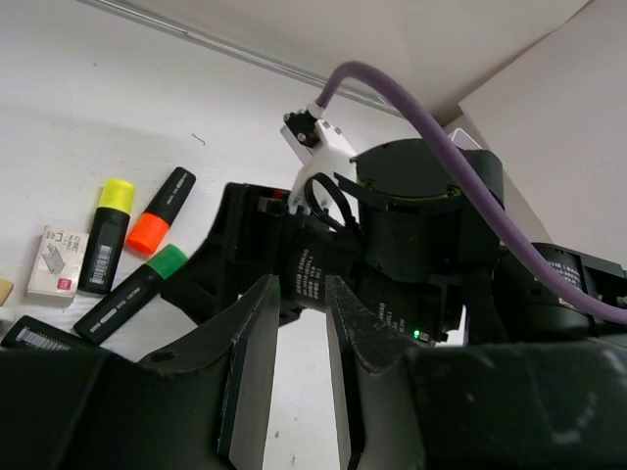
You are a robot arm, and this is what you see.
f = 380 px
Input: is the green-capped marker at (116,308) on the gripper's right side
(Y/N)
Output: N.
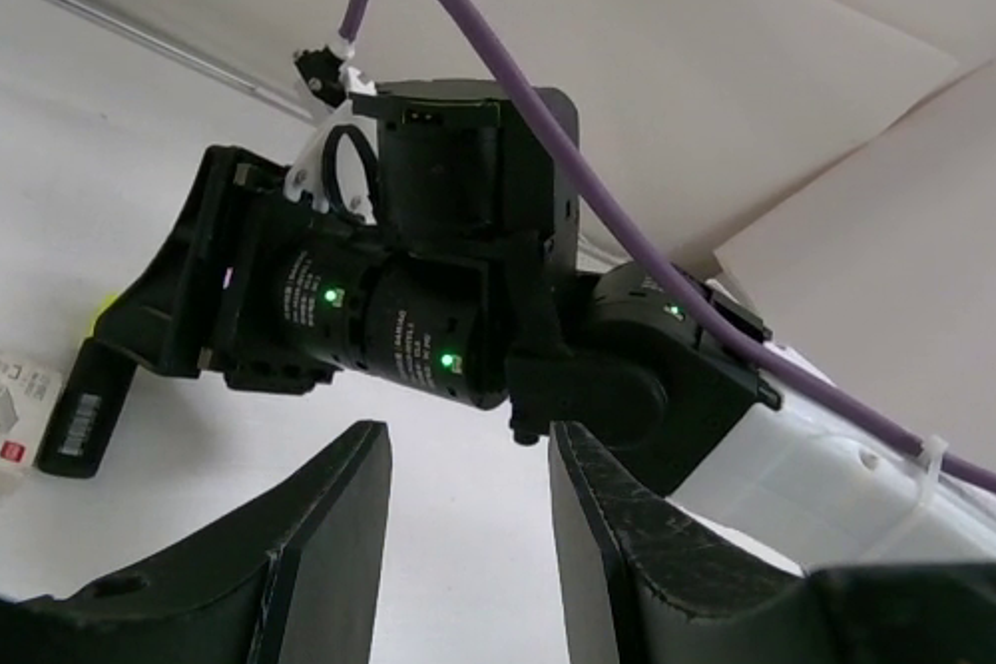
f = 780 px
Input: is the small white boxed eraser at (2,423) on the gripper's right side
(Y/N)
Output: N.
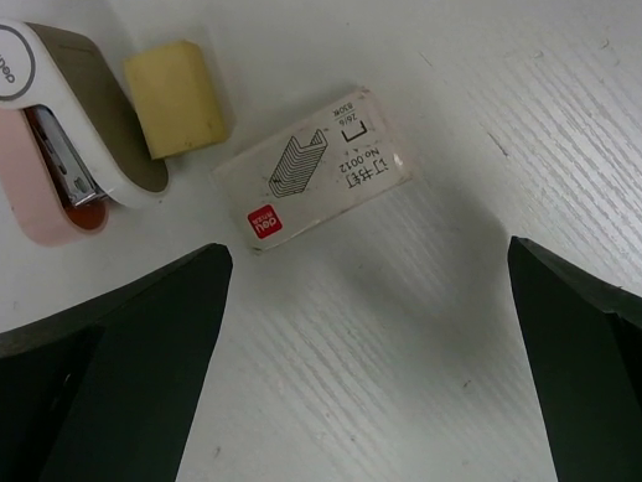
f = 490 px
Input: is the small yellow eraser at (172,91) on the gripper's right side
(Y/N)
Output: N.
